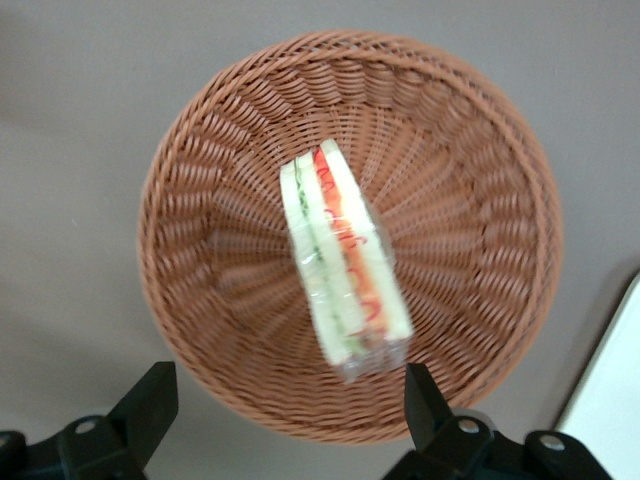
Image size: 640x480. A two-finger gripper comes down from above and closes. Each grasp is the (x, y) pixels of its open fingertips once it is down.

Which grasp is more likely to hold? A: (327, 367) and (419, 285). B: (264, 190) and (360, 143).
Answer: A

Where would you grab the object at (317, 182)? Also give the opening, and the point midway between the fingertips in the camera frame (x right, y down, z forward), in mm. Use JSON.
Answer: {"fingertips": [[278, 300], [421, 247]], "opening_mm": 90, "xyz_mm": [15, 17, 227]}

